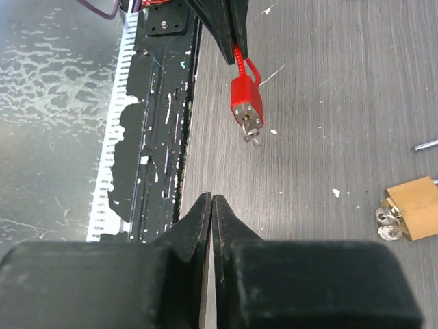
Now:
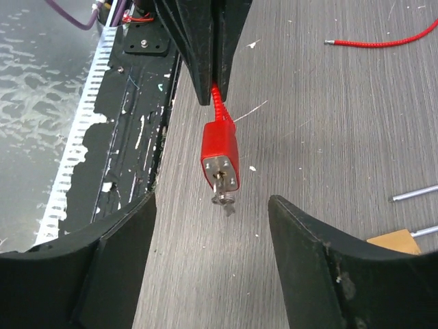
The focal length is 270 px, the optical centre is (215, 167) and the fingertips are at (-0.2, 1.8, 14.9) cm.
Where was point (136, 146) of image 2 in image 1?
[166, 121]
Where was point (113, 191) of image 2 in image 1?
[150, 163]
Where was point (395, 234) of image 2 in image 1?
[418, 181]
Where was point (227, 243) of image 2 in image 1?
[254, 201]
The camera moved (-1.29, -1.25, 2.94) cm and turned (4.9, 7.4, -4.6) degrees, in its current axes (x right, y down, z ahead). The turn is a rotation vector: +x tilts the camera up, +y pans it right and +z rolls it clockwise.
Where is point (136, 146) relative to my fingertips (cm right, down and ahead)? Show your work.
In image 1: (166, 121)
Lens distortion: small
Corrected for the turn = (166, 121) rotated by (-4.9, -7.4, 4.6) degrees = (133, 138)
Disparity in y = 138 - 146 = -8 px, too small to triangulate
Depth by eye ≈ 35.4 cm
Right of the camera = (x - centre x) · depth / focal length = (136 - 215) · 35.4 / 270 = -10.4 cm
Down from the camera = (y - centre y) · depth / focal length = (146 - 167) · 35.4 / 270 = -2.8 cm
Offset = (right, down, depth) - fingertips = (-10.4, -2.8, 35.4) - (-0.2, 1.8, 14.9) = (-10.2, -4.6, 20.5) cm
Is that point where the fingertips would close? no
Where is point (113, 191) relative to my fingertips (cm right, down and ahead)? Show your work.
In image 1: (150, 163)
Lens distortion: small
Corrected for the turn = (150, 163) rotated by (-4.9, -7.4, 4.6) degrees = (111, 180)
Disparity in y = 180 - 191 = -11 px
Pixels from centre = 180 - 167 = 13 px
Depth = (focal length · move down - pixels from centre · move ahead) / disparity = (270 · (-1.25) - 13 · 2.94) / (-11) = (-337.5 - 38.22) / (-11) = -375.72 / (-11) = 34.2 cm
Right of the camera = (x - centre x) · depth / focal length = (113 - 215) · 34.2 / 270 = -12.9 cm
Down from the camera = (y - centre y) · depth / focal length = (191 - 167) · 34.2 / 270 = 3.0 cm
Offset = (right, down, depth) - fingertips = (-12.9, 3.0, 34.2) - (-0.2, 1.8, 14.9) = (-12.7, 1.2, 19.3) cm
Is that point where the fingertips would close? no
